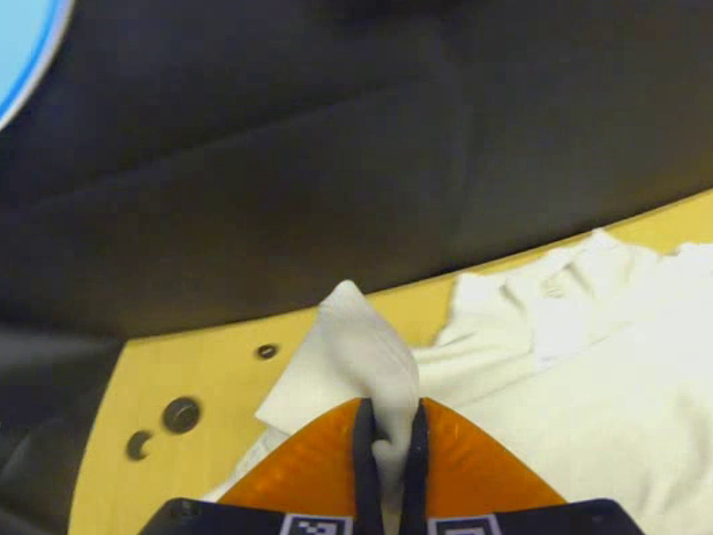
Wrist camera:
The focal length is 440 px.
**Question:** Say the depth of point x=467, y=317.
A. 749 mm B. 372 mm
**Answer:** B

**Question:** Taking 500 mm as the threshold, is point x=561, y=378 beyond it from the camera?
A. Yes B. No
**Answer:** B

**Question:** Out of point x=72, y=55 and point x=605, y=218, which one is the farther away?
A. point x=605, y=218 B. point x=72, y=55
**Answer:** A

**Question:** Need the closer of point x=465, y=228 and point x=283, y=65 to the camera.
A. point x=465, y=228 B. point x=283, y=65
**Answer:** B

